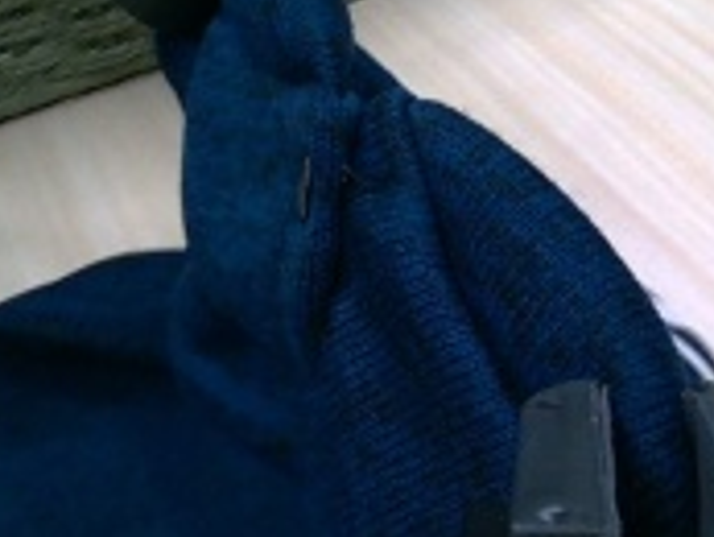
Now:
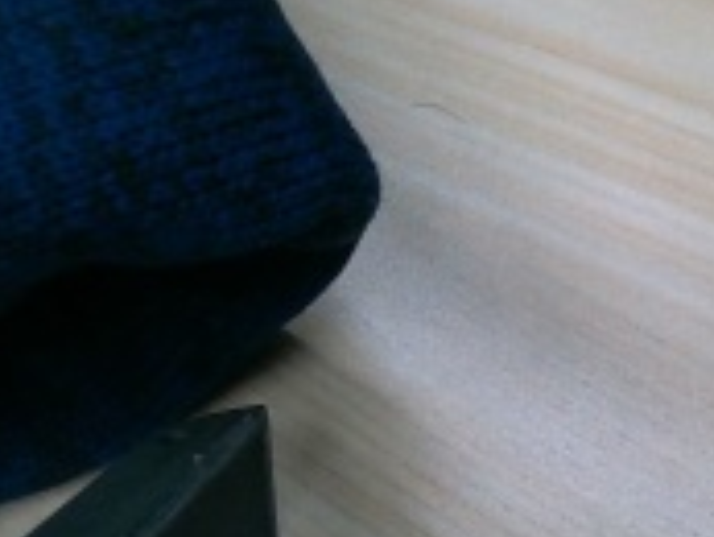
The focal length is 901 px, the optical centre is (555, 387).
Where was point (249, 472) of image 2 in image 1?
on the gripper
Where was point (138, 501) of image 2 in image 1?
on the gripper
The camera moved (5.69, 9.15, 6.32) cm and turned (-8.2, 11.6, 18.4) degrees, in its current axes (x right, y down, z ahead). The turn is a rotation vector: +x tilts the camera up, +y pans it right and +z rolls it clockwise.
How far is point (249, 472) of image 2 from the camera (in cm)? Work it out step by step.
Match in image 1: it moves with the camera, so can't triangulate
Depth by eye: about 7.9 cm
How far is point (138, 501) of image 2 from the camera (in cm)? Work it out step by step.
Match in image 1: it moves with the camera, so can't triangulate
Depth by eye: about 6.7 cm
